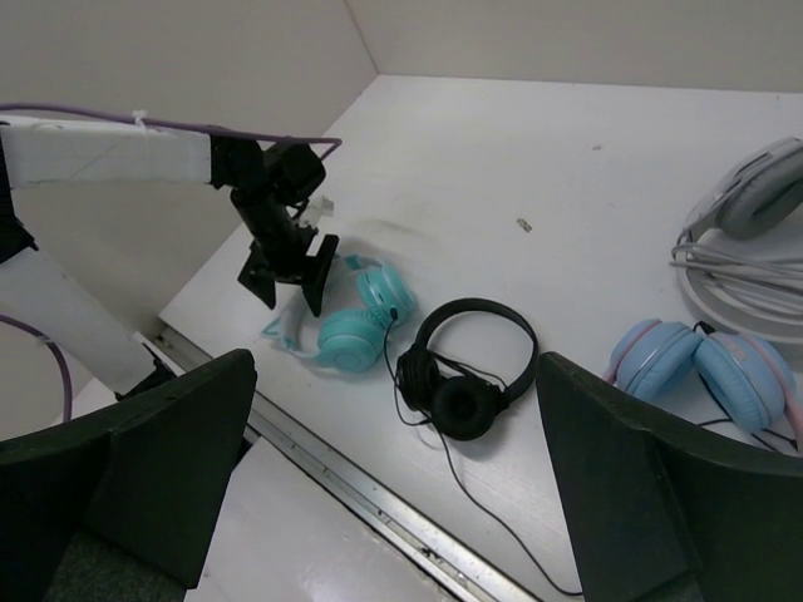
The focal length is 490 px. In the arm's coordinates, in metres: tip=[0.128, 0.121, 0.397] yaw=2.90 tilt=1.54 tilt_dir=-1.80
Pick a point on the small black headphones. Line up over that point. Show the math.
Small black headphones: pixel (461, 404)
Spot straight below the gripper: (575, 568)
Error right in the picture ≈ -0.083 m
Error up in the picture ≈ 0.152 m
Picture right, in the arm's axes = (cos(yaw), sin(yaw)) = (cos(2.90), sin(2.90)) = (-0.971, 0.239)
Picture up, in the arm's axes = (-sin(yaw), cos(yaw)) = (-0.239, -0.971)
Move = error right · picture right + error up · picture up = -0.083 · (-0.971, 0.239) + 0.152 · (-0.239, -0.971) = (0.044, -0.167) m
New position = tip + move = (0.128, 0.121) + (0.044, -0.167) = (0.172, -0.046) m
Distance to move = √(0.044² + (-0.167)²) = 0.173 m
Already lined up (within 0.02 m)? 0.173 ≥ 0.02, so no
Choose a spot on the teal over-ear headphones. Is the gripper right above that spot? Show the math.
Teal over-ear headphones: pixel (353, 332)
Spot straight below the gripper: (575, 568)
Error right in the picture ≈ -0.202 m
Error up in the picture ≈ 0.252 m
Picture right, in the arm's axes = (cos(yaw), sin(yaw)) = (cos(2.90), sin(2.90)) = (-0.971, 0.239)
Picture up, in the arm's axes = (-sin(yaw), cos(yaw)) = (-0.239, -0.971)
Move = error right · picture right + error up · picture up = -0.202 · (-0.971, 0.239) + 0.252 · (-0.239, -0.971) = (0.136, -0.293) m
New position = tip + move = (0.128, 0.121) + (0.136, -0.293) = (0.264, -0.172) m
Distance to move = √(0.136² + (-0.293)²) = 0.323 m
Lined up (within 0.02 m)? 0.323 ≥ 0.02, so no
